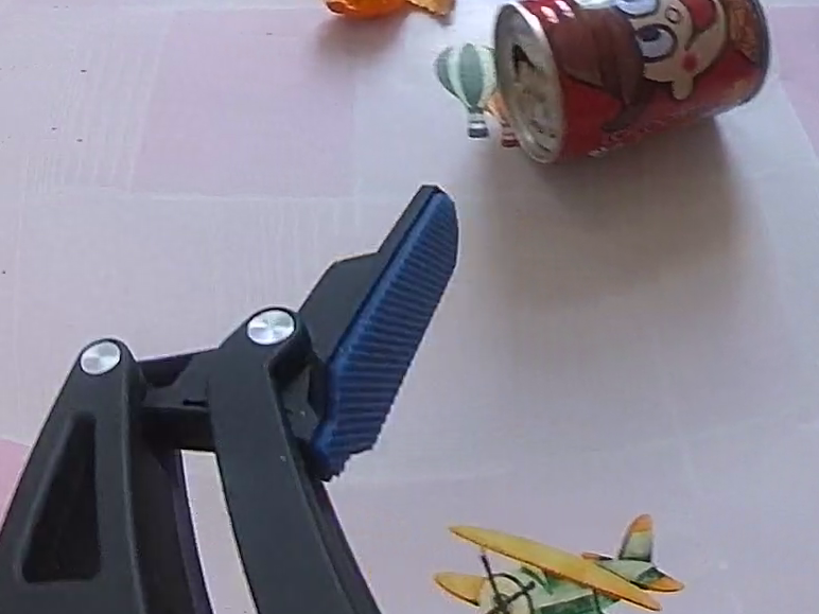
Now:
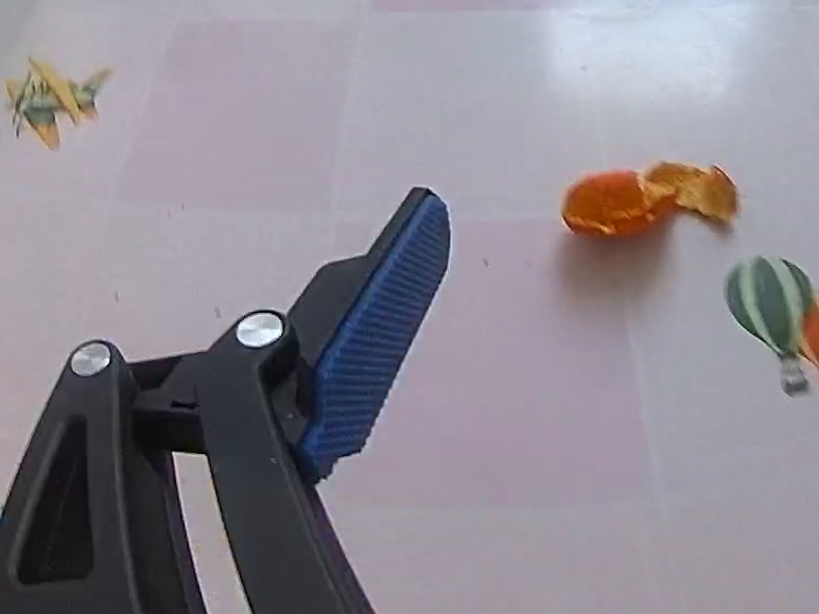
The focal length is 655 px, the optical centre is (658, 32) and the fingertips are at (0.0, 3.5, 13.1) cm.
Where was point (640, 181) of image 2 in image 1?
out of view
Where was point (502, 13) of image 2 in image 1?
out of view
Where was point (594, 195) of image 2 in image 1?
out of view
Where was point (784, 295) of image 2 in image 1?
[481, 70]
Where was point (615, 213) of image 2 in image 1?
out of view
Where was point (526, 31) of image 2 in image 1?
out of view
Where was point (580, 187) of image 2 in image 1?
out of view
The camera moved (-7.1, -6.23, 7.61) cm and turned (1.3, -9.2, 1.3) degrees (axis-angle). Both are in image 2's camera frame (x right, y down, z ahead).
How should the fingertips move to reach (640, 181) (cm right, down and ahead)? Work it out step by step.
Same point in image 1: out of view, so can't triangulate
Estimated depth ≈ 21.9 cm
Right of the camera = (x - centre x) × depth / focal length = (640 - 658) × 21.9 / 655 = -0.6 cm
Down from the camera = (y - centre y) × depth / focal length = (181 - 32) × 21.9 / 655 = 5.0 cm
Offset = (right, down, depth) - fingertips = (-0.6, 5.0, 21.9) - (0.0, 3.5, 13.1) = (-0.6, 1.5, 8.8) cm
Between the fingers? no
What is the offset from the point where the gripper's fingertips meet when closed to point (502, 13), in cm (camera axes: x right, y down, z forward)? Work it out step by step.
Same point in image 1: out of view, so can't triangulate
Estimated depth ≈ 27.4 cm
Right of the camera ≈ -6.7 cm
Down from the camera ≈ -0.8 cm
Offset = (right, down, depth) - fingertips = (-6.7, -0.8, 27.4) - (0.0, 3.5, 13.1) = (-6.7, -4.3, 14.3) cm
Between the fingers? no
